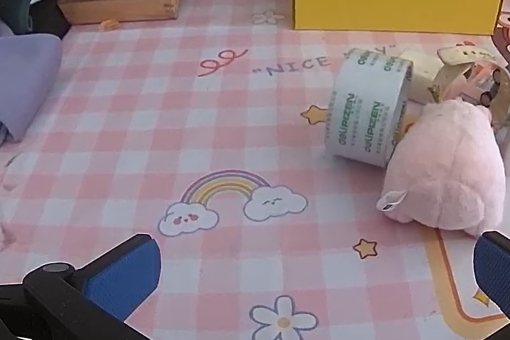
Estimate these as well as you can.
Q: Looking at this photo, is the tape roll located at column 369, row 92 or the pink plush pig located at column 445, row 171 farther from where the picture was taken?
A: The tape roll is deeper.
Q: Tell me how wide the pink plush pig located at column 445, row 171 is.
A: I'd estimate 0.073 meters.
